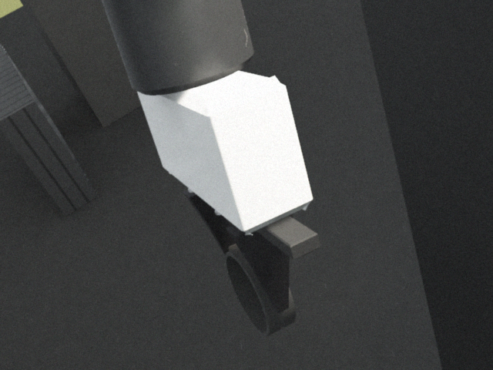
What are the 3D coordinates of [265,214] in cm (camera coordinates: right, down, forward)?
(0.7, 1.1, 21.2)

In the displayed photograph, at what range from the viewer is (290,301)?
262mm

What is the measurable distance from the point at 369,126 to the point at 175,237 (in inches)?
29.16

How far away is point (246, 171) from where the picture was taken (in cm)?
20.4

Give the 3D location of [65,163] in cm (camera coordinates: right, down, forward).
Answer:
(-63.6, -7.7, 207.0)

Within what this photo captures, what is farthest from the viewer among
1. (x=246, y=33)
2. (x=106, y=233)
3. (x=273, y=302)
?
(x=106, y=233)

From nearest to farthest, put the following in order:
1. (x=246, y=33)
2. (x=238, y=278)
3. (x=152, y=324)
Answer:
(x=246, y=33), (x=238, y=278), (x=152, y=324)

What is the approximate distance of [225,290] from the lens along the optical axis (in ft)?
5.42

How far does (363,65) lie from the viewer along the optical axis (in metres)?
2.26

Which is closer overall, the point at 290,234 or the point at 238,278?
the point at 290,234

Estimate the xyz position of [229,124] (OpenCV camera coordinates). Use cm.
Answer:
(-0.6, -2.0, 19.7)

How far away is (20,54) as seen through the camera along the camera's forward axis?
3.60 metres

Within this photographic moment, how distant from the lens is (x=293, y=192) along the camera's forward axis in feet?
0.70

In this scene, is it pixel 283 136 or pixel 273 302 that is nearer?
pixel 283 136

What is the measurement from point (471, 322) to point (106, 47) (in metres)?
2.04

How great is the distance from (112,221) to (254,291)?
1.82 m

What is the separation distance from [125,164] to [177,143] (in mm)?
2102

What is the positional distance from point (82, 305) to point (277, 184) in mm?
1707

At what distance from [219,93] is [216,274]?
60.54 inches

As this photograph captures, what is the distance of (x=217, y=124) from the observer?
0.20m

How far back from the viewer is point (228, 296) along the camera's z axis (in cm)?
163.4

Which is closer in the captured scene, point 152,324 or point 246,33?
point 246,33

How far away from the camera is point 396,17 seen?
47.8 cm
